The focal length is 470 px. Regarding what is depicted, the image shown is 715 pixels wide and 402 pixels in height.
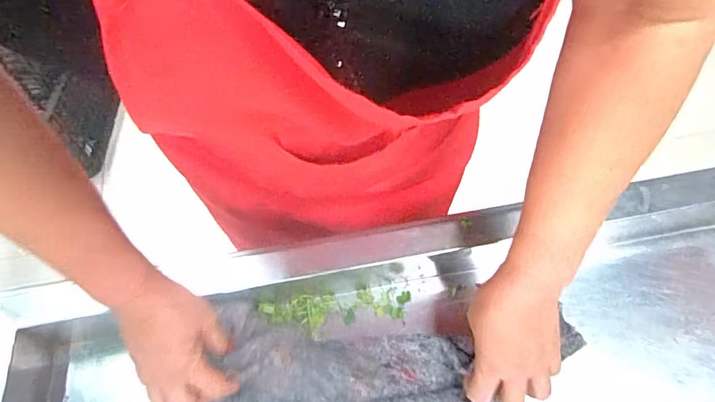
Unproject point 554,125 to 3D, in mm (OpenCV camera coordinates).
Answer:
(148, -56, 349)

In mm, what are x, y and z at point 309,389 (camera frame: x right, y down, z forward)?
(-43, 175, 425)

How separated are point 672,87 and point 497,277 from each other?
188mm

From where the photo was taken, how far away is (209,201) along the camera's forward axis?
24.11 inches

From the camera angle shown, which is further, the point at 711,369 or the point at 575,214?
the point at 711,369

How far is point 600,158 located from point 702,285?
0.978ft

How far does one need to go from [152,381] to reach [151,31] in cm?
35.0

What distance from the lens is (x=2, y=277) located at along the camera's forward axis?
1.24m

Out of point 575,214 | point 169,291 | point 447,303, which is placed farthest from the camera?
point 447,303

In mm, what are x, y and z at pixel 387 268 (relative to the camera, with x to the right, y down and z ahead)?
(34, 78, 532)

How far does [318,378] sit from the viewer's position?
0.43 meters

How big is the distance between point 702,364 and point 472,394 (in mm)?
253

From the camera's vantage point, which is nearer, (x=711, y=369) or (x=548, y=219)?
(x=548, y=219)

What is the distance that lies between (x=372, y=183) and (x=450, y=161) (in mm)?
117

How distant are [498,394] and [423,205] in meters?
0.34

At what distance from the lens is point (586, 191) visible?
33.9cm

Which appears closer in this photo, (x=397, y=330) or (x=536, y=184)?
(x=536, y=184)

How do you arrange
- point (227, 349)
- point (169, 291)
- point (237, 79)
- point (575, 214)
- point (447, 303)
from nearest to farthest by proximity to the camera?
point (237, 79) → point (575, 214) → point (169, 291) → point (227, 349) → point (447, 303)

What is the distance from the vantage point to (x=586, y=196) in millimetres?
342

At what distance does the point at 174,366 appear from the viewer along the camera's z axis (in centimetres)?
40.3

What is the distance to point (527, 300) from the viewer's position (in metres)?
0.38

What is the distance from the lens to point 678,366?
1.552 feet

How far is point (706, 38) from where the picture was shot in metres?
0.28
